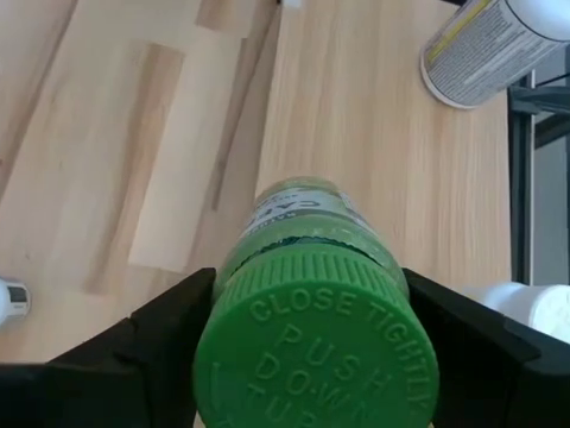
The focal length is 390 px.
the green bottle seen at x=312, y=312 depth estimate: 6.3 cm
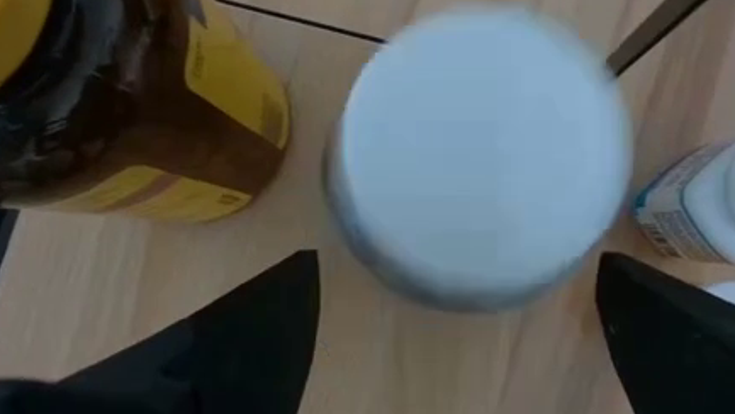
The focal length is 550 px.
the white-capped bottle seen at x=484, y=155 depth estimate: 9.0 cm
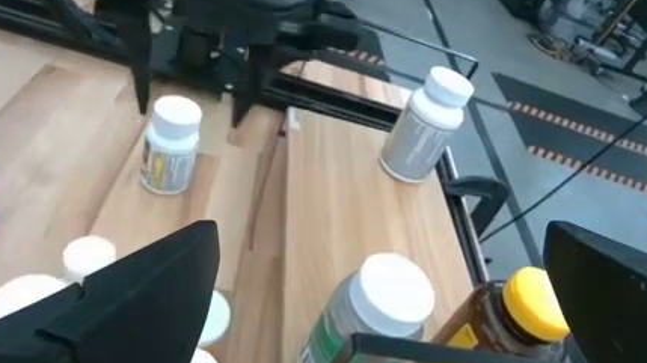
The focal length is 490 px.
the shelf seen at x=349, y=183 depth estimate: 55.4 cm
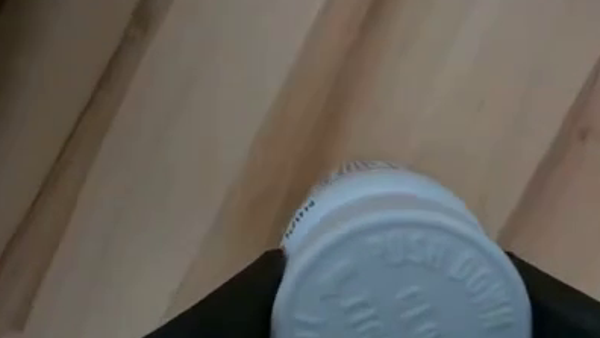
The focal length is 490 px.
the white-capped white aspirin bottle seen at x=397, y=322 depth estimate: 8.0 cm
